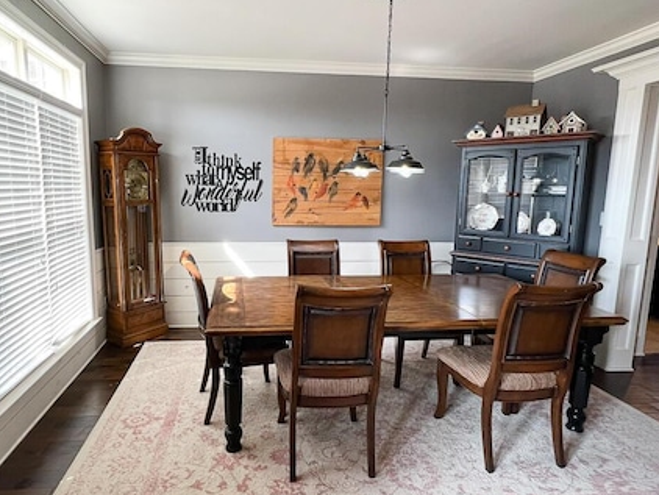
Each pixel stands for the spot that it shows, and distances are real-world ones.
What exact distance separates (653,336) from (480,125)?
2.74m

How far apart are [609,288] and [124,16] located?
169 inches

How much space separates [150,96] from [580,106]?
12.9 ft

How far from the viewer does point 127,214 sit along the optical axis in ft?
10.9

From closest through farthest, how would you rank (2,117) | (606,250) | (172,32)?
(2,117)
(172,32)
(606,250)

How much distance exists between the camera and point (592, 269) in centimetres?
271

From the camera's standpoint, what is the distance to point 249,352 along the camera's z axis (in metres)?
2.36

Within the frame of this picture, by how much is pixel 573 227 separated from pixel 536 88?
171 centimetres

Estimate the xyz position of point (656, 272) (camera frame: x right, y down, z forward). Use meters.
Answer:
(3.53, 0.27, 4.93)

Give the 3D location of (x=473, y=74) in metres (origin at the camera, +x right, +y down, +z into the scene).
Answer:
(1.42, -1.76, 4.29)

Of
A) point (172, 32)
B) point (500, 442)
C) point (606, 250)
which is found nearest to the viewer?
point (500, 442)

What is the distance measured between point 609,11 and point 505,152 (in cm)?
121

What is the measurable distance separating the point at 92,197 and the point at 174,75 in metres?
1.40

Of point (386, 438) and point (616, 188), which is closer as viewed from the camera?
point (386, 438)

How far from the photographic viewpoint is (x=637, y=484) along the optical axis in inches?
85.9

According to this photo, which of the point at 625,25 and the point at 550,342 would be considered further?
the point at 625,25

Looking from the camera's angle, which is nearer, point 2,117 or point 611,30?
point 2,117

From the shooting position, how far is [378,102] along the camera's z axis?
4159mm

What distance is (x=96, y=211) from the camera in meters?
3.29

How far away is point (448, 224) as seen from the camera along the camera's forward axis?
4.55 metres

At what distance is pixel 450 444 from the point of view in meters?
2.39

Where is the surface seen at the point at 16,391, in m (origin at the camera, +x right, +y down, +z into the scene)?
(-1.77, 0.81, 2.07)

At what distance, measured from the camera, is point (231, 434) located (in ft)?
6.95
